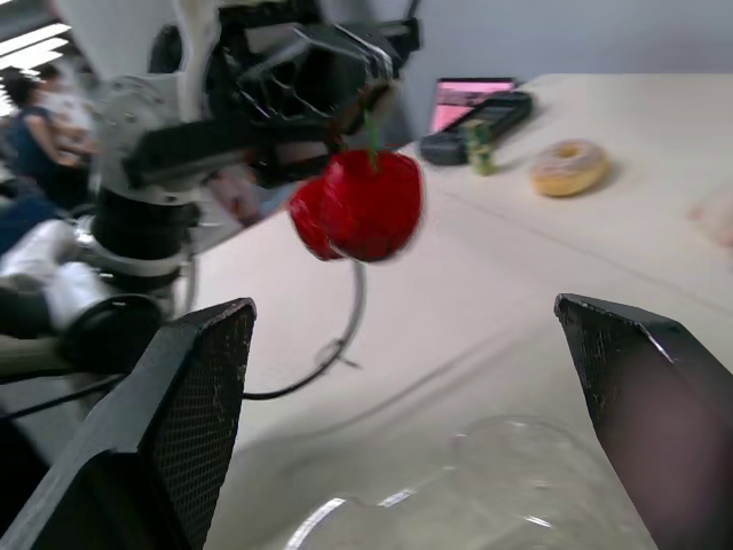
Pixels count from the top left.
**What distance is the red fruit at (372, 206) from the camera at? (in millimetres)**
102mm

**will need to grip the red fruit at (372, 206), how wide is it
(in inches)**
1in

